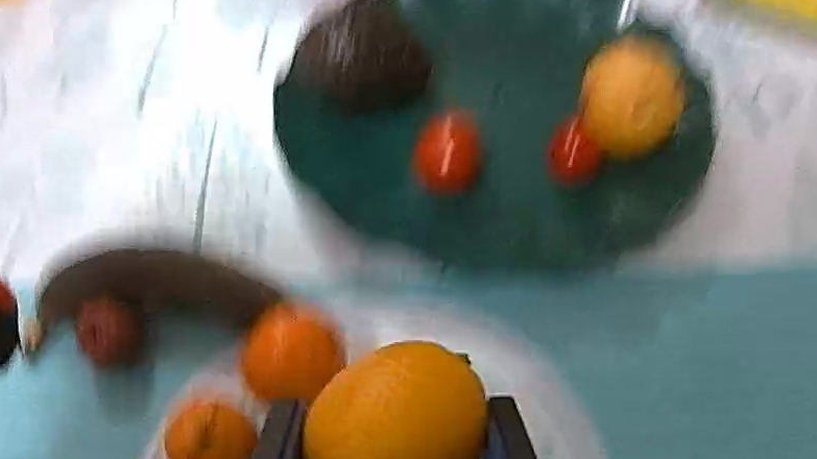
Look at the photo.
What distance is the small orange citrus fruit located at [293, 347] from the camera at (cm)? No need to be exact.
Its depth is about 24 centimeters.
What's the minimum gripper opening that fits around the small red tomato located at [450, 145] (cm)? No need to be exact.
About 3 centimeters.
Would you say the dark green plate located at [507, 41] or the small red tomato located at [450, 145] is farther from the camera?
The dark green plate is further.
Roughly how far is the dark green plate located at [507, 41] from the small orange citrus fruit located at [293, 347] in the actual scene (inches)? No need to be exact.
approx 9 inches
